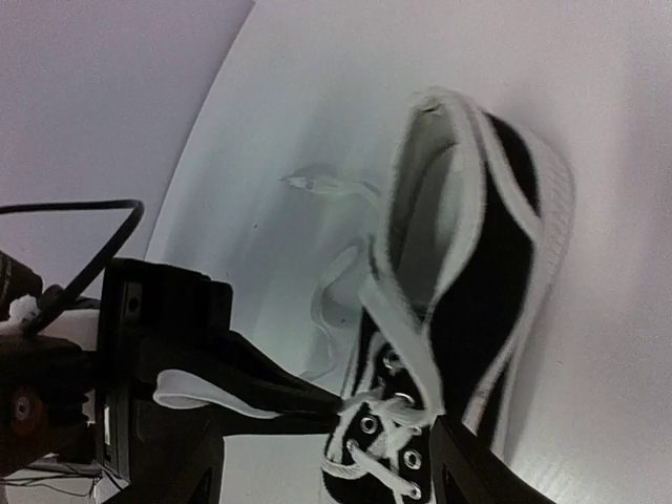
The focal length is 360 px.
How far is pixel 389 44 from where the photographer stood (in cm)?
26.7

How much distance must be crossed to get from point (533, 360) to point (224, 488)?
30.6 centimetres

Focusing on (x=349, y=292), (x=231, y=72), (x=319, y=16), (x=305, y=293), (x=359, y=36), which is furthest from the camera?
(x=231, y=72)

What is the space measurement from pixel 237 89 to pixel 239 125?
84 mm

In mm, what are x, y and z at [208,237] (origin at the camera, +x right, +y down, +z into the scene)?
(-144, -18, 417)

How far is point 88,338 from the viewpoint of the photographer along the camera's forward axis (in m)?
0.145

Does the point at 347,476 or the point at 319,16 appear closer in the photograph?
the point at 347,476

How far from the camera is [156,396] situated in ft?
0.370

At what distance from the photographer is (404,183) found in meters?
0.143

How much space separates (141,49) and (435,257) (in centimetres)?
59.8

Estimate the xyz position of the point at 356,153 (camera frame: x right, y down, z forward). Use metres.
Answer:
(0.021, -0.075, 0.265)

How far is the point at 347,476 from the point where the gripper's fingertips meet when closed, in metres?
0.084

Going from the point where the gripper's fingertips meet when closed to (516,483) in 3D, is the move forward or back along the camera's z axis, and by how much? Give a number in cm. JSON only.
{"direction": "back", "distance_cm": 3.7}

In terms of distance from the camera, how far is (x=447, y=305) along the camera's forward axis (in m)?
0.114

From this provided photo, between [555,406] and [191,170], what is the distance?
54.0cm

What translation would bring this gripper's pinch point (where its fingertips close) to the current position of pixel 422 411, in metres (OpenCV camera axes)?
(0.034, 0.004, 0.024)

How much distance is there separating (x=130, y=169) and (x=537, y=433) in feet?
2.101

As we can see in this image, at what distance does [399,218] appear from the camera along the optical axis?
149mm

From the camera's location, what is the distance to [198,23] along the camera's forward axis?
530 millimetres

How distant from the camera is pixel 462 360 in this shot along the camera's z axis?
112 mm

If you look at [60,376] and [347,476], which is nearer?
[60,376]

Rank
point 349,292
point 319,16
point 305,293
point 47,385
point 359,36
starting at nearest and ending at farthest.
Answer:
point 47,385 < point 349,292 < point 305,293 < point 359,36 < point 319,16

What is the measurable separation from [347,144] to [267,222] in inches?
4.19

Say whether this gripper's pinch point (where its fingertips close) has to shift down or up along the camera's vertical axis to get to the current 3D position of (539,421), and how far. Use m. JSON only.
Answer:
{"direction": "down", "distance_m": 0.026}

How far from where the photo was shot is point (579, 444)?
0.119 meters

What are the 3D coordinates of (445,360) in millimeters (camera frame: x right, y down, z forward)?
(39, 36, 113)

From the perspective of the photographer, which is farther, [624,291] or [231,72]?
[231,72]
